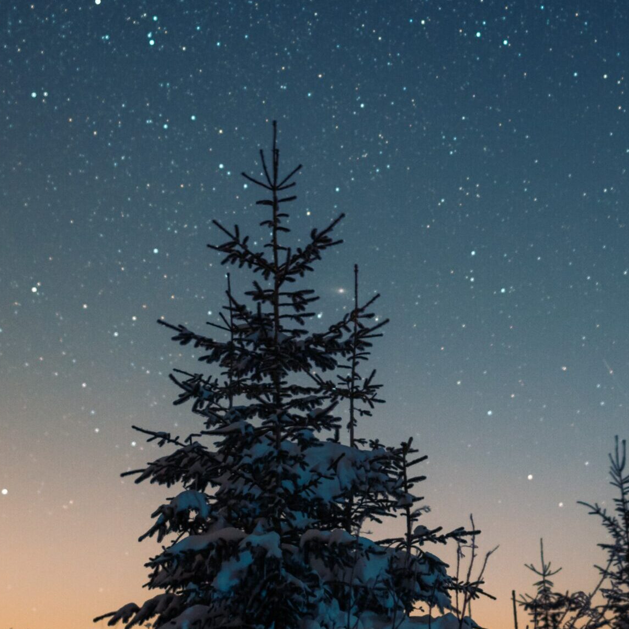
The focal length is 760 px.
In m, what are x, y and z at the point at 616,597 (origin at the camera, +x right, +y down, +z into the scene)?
(6.56, 6.16, 15.97)

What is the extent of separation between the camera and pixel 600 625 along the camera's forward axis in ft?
48.6

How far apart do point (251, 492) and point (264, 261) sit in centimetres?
351

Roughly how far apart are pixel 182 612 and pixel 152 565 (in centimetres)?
68

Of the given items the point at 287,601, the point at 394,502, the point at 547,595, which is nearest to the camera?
the point at 547,595

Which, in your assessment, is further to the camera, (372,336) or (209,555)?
(372,336)

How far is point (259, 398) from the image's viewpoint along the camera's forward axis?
10912 millimetres

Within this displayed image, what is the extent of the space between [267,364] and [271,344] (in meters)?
0.35

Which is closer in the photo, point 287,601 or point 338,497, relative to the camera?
point 287,601

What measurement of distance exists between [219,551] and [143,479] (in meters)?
1.76

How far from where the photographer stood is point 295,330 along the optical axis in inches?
430

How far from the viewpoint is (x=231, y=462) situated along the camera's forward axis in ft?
31.9

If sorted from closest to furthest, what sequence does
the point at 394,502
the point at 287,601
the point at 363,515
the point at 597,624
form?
the point at 363,515
the point at 287,601
the point at 394,502
the point at 597,624

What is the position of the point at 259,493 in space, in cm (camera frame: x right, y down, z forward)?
(-70, 230, 964)

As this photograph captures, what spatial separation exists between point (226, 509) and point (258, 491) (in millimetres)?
462

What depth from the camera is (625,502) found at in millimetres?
17357

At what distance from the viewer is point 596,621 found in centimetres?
1519

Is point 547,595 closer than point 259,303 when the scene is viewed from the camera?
Yes

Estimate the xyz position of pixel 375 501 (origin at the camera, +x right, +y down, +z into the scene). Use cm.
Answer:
(81, 247, 986)

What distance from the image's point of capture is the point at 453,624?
815 centimetres

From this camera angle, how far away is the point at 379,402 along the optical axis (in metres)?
11.7

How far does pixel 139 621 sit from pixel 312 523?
240 centimetres

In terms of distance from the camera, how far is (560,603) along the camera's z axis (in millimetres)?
4303
